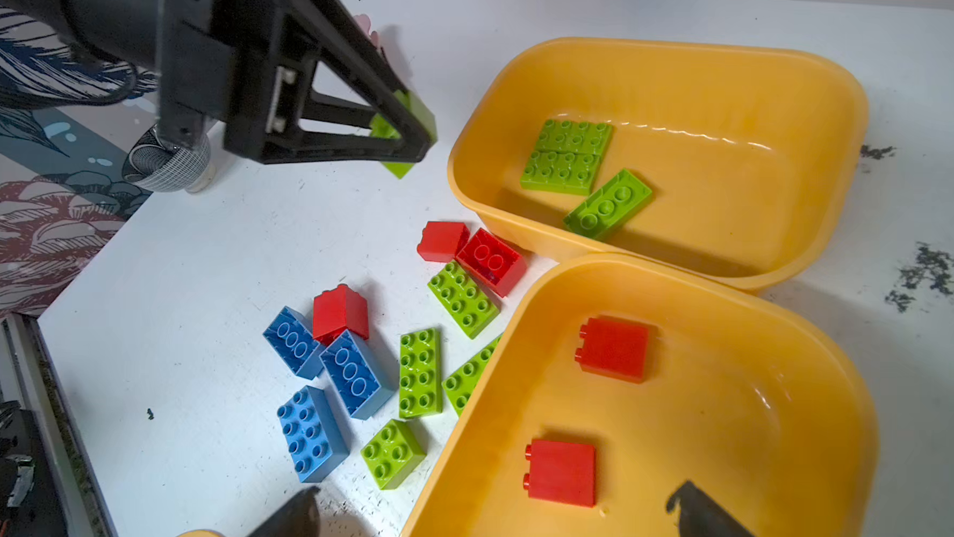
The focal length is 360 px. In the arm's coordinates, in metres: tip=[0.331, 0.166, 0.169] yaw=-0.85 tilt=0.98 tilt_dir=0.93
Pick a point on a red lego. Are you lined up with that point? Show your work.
Red lego: at (560, 478)
Spot straight below the gripper: (567, 502)
Offset right in the picture ≈ -0.003 m
Offset up in the picture ≈ 0.012 m
Picture right, in the arm's axes = (cos(yaw), sin(yaw)) = (cos(-0.85), sin(-0.85)) = (0.660, -0.751)
Picture up, in the arm's axes = (-sin(yaw), cos(yaw)) = (0.751, 0.660)
Move = offset right × picture right + offset up × picture up = -0.003 × (0.660, -0.751) + 0.012 × (0.751, 0.660) = (0.007, 0.010) m
Goal = tip + move = (0.331, 0.166) + (0.007, 0.010) = (0.338, 0.176) m
Length of the move = √(0.007² + 0.010²) = 0.012 m
Lined up (within 0.02 m)? 0.012 < 0.02, so yes
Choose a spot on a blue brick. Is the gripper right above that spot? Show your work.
Blue brick: at (363, 389)
Spot straight below the gripper: (567, 502)
Offset right in the picture ≈ -0.154 m
Offset up in the picture ≈ 0.075 m
Picture right, in the arm's axes = (cos(yaw), sin(yaw)) = (cos(-0.85), sin(-0.85)) = (0.660, -0.751)
Picture up, in the arm's axes = (-sin(yaw), cos(yaw)) = (0.751, 0.660)
Move = offset right × picture right + offset up × picture up = -0.154 × (0.660, -0.751) + 0.075 × (0.751, 0.660) = (-0.045, 0.165) m
Goal = tip + move = (0.331, 0.166) + (-0.045, 0.165) = (0.286, 0.331) m
Length of the move = √((-0.045)² + 0.165²) = 0.171 m
Lined up (within 0.02 m)? 0.171 ≥ 0.02, so no
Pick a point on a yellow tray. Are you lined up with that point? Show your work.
Yellow tray: at (739, 124)
Spot straight below the gripper: (567, 502)
Offset right in the picture ≈ 0.152 m
Offset up in the picture ≈ 0.234 m
Picture right, in the arm's axes = (cos(yaw), sin(yaw)) = (cos(-0.85), sin(-0.85)) = (0.660, -0.751)
Picture up, in the arm's axes = (-sin(yaw), cos(yaw)) = (0.751, 0.660)
Move = offset right × picture right + offset up × picture up = 0.152 × (0.660, -0.751) + 0.234 × (0.751, 0.660) = (0.276, 0.040) m
Goal = tip + move = (0.331, 0.166) + (0.276, 0.040) = (0.607, 0.206) m
Length of the move = √(0.276² + 0.040²) = 0.279 m
Lined up (within 0.02 m)? 0.279 ≥ 0.02, so no
